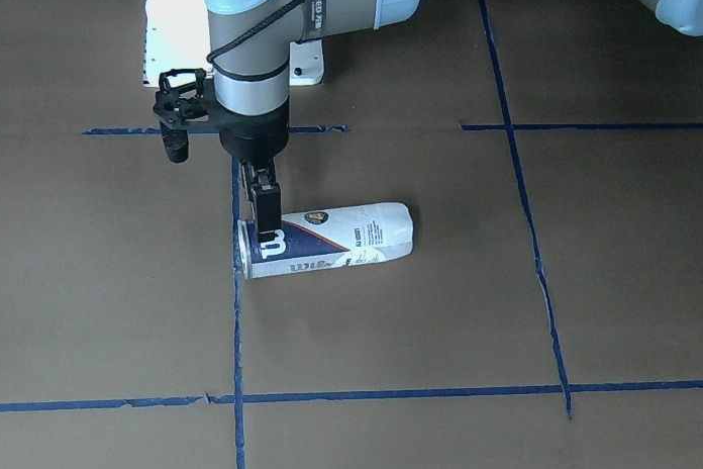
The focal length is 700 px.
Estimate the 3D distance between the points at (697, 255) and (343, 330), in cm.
50.3
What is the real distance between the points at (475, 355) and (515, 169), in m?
0.299
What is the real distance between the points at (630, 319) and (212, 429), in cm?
55.1
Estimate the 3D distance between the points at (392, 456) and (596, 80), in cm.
68.0
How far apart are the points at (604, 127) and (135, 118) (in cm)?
68.4
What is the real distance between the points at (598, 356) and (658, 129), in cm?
38.8
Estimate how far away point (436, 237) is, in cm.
93.6
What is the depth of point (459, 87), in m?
1.051
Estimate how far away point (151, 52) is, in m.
1.028
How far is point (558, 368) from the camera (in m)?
0.872
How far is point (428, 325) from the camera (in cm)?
88.5
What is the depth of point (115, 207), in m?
0.933
